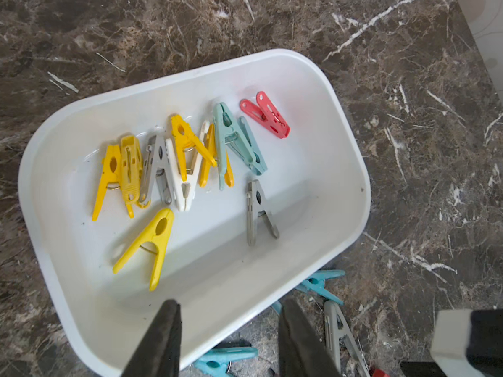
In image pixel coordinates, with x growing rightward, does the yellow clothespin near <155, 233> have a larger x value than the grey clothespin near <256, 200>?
no
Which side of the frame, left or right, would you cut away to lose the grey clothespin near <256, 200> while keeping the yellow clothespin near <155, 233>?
right
